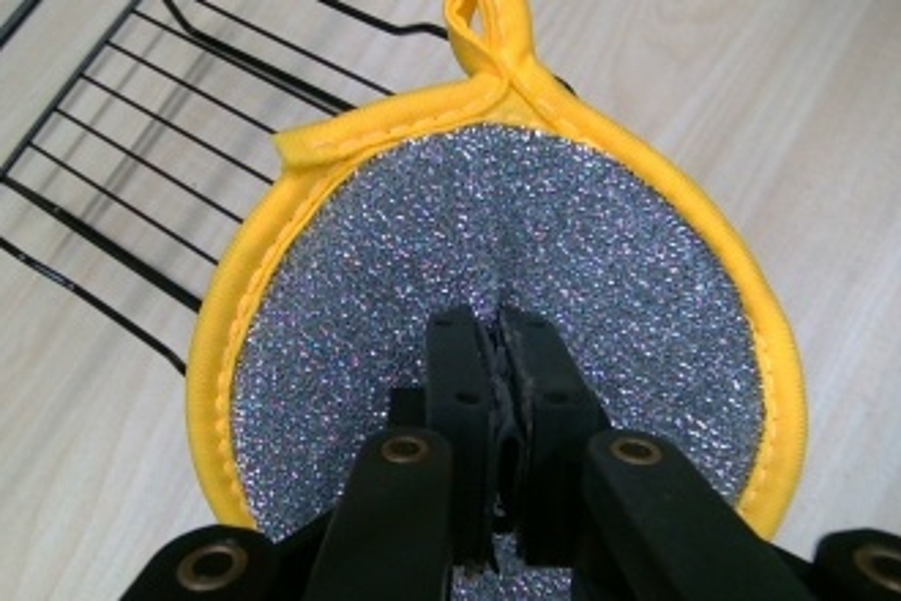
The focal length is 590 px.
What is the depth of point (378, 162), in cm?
11.3
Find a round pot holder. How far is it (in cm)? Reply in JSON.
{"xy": [470, 198], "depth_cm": 11.3}
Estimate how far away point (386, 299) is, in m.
0.115
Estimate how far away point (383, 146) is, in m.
0.116
